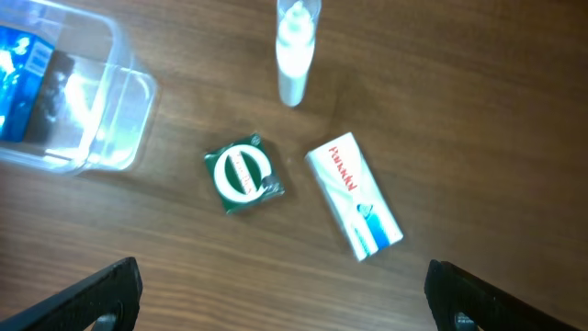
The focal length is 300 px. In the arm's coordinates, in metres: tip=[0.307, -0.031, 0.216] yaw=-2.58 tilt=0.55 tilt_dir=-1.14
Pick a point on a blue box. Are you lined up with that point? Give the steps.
Blue box: at (25, 51)
Where the gripper would land: (275, 221)
Error right in the image ≈ -0.254 m
Error up in the image ≈ 0.168 m
Image right, in the arm's axes = (cos(yaw), sin(yaw)) = (cos(-2.58), sin(-2.58)) = (-0.846, -0.533)
Image up, in the arm's axes = (-sin(yaw), cos(yaw)) = (0.533, -0.846)
Move = error right * image right + error up * image up = -0.254 * (-0.846, -0.533) + 0.168 * (0.533, -0.846) = (0.304, -0.007) m
New position = tip + move = (0.307, -0.031) + (0.304, -0.007) = (0.611, -0.038) m
Distance to move = sqrt(0.304^2 + (-0.007)^2) = 0.304 m
Lined up (within 0.02 m)? 0.304 >= 0.02, so no
